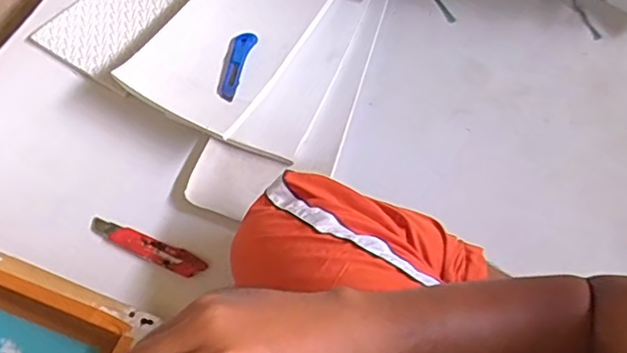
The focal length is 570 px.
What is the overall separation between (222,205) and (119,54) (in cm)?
31.1

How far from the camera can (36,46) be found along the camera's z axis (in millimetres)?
873

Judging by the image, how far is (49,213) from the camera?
0.753m

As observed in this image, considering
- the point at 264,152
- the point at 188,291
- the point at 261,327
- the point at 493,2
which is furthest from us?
the point at 493,2

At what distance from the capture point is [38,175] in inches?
30.74

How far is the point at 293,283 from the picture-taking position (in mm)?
583

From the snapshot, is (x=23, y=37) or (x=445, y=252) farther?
(x=23, y=37)

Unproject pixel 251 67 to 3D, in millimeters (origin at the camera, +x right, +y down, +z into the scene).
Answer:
(-93, -163, 847)

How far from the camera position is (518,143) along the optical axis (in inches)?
33.91

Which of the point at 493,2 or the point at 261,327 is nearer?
the point at 261,327

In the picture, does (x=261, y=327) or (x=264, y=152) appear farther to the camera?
(x=264, y=152)

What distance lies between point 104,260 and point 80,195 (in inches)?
4.19

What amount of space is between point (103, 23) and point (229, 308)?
2.482 ft

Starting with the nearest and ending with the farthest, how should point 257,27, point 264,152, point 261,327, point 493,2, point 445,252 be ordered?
point 261,327 < point 445,252 < point 264,152 < point 257,27 < point 493,2

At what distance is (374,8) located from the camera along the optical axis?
0.941m

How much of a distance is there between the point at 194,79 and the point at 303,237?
13.09 inches

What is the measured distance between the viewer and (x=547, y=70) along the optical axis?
3.027ft

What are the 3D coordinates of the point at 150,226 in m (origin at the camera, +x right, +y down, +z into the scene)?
(-0.217, 0.066, 0.754)

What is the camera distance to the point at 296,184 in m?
0.663

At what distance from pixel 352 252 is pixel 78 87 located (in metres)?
0.520

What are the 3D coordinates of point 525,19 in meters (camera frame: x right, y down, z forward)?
(0.363, -0.268, 0.983)

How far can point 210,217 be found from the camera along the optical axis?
765 millimetres

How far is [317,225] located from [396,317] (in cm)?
28.4
